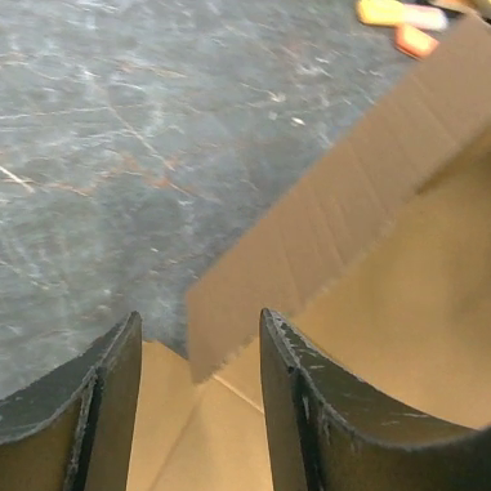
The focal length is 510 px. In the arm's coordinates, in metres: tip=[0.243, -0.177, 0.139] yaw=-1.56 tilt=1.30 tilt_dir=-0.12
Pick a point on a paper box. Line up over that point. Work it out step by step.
Paper box: pixel (437, 254)
Where the gripper would land: (91, 386)
Error right in the picture: about 0.172 m
Error up in the picture: about 0.074 m
Picture right, in the arm's axes = (cos(yaw), sin(yaw)) = (cos(-1.56), sin(-1.56)) = (0.011, -1.000)
Picture up, in the arm's axes = (-sin(yaw), cos(yaw)) = (1.000, 0.011)
Move = error right * picture right + error up * picture up = 0.172 * (0.011, -1.000) + 0.074 * (1.000, 0.011) = (0.076, -0.171) m
New position = tip + move = (0.243, -0.177) + (0.076, -0.171) = (0.319, -0.348) m
Length of the move = sqrt(0.076^2 + (-0.171)^2) = 0.187 m
Lined up to begin with (within 0.02 m)? 0.187 >= 0.02, so no
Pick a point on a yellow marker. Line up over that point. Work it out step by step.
Yellow marker: pixel (376, 12)
Where the gripper would land: (91, 386)
Error right in the picture: about 0.225 m
Error up in the picture: about 0.347 m
Picture right, in the arm's axes = (cos(yaw), sin(yaw)) = (cos(-1.56), sin(-1.56)) = (0.011, -1.000)
Picture up, in the arm's axes = (-sin(yaw), cos(yaw)) = (1.000, 0.011)
Move = error right * picture right + error up * picture up = 0.225 * (0.011, -1.000) + 0.347 * (1.000, 0.011) = (0.349, -0.221) m
New position = tip + move = (0.243, -0.177) + (0.349, -0.221) = (0.592, -0.398) m
Length of the move = sqrt(0.349^2 + (-0.221)^2) = 0.413 m
Lined up to begin with (within 0.02 m)? 0.413 >= 0.02, so no
